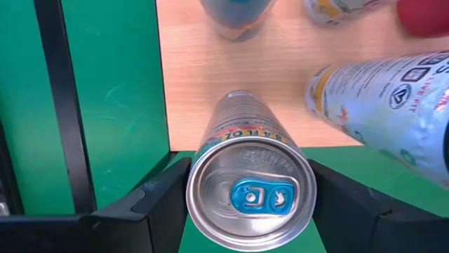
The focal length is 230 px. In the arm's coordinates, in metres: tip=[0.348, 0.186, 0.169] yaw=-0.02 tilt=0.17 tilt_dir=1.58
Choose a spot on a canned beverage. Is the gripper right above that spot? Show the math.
Canned beverage: pixel (251, 194)
Where the gripper would land: (247, 168)
Gap right in the image ≈ -0.001 m
Gap up in the image ≈ -0.002 m
Image right, in the arm's axes = (cos(yaw), sin(yaw)) = (cos(-0.02), sin(-0.02)) = (1.000, -0.020)
Image up, in the arm's axes = (-sin(yaw), cos(yaw)) = (0.020, 1.000)
Move = gap right × image right + gap up × image up = -0.001 × (1.000, -0.020) + (-0.002) × (0.020, 1.000) = (-0.001, -0.002) m
New position = tip + move = (0.348, 0.186) + (-0.001, -0.002) = (0.347, 0.184) m
Length of the move = √((-0.001)² + (-0.002)²) = 0.002 m
Lined up (within 0.02 m)? 0.002 < 0.02, so yes
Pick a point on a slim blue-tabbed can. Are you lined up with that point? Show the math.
Slim blue-tabbed can: pixel (237, 16)
Where the gripper would land: (247, 168)
Gap right in the image ≈ -0.005 m
Gap up in the image ≈ 0.076 m
Image right, in the arm's axes = (cos(yaw), sin(yaw)) = (cos(-0.02), sin(-0.02)) = (1.000, -0.020)
Image up, in the arm's axes = (-sin(yaw), cos(yaw)) = (0.020, 1.000)
Move = gap right × image right + gap up × image up = -0.005 × (1.000, -0.020) + 0.076 × (0.020, 1.000) = (-0.003, 0.076) m
New position = tip + move = (0.348, 0.186) + (-0.003, 0.076) = (0.345, 0.262) m
Length of the move = √((-0.003)² + 0.076²) = 0.076 m
Lined up (within 0.02 m)? 0.076 ≥ 0.02, so no
